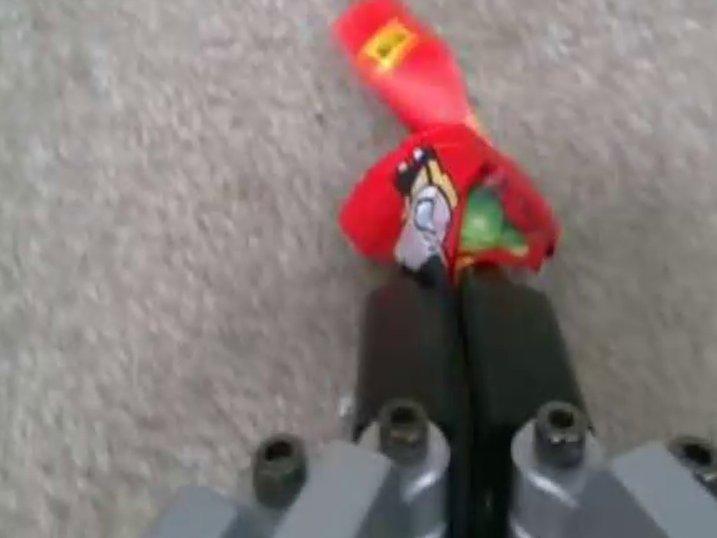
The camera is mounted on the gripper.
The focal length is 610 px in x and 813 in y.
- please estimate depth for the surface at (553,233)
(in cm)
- Approximately 12.1 cm.
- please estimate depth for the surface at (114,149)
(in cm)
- Approximately 13.2 cm.
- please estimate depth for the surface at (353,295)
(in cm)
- Approximately 12.5 cm.
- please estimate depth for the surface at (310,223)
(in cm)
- Approximately 12.9 cm.
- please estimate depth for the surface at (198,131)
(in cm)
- Approximately 13.3 cm.
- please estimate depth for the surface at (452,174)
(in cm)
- Approximately 11.7 cm.
